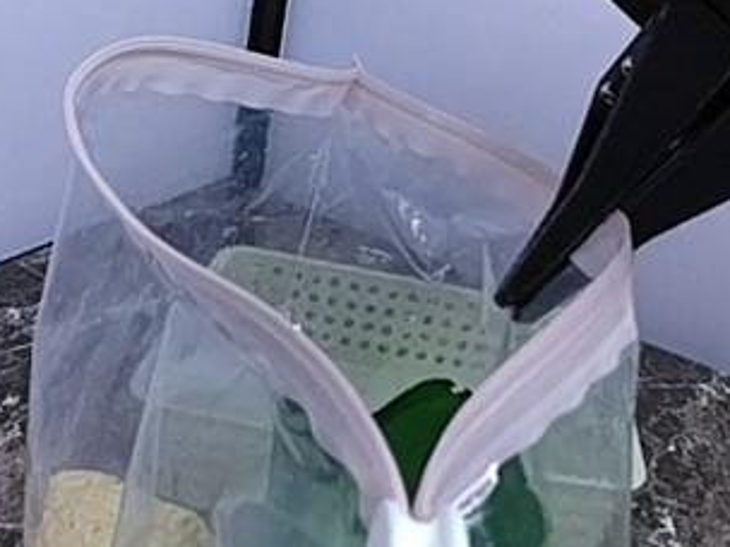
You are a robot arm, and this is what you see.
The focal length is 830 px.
What depth would a depth sensor at the camera report for the point at <666, 430>? Answer in a sentence.
Answer:
I'd estimate 24.6 inches.
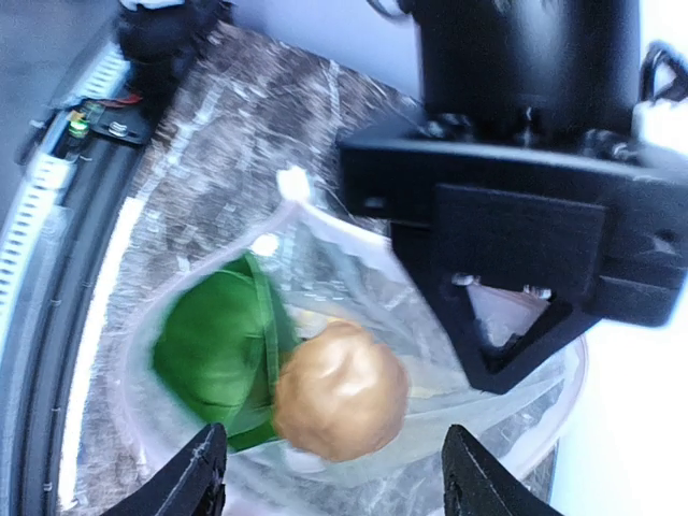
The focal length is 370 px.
What depth would a depth sensor at the camera report for the point at <170, 456>? Answer in a sentence.
Answer:
I'd estimate 11.8 inches.
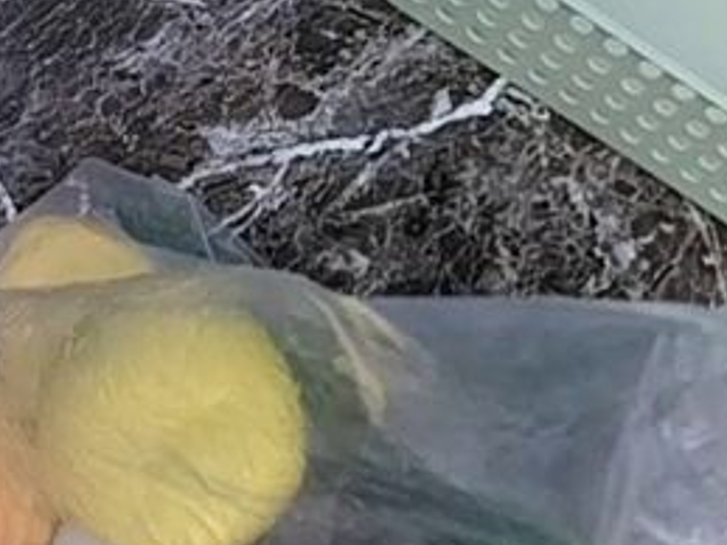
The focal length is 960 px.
What depth would a depth sensor at the camera report for the point at <46, 453>? Answer in a sentence.
Answer:
I'd estimate 9.7 inches.
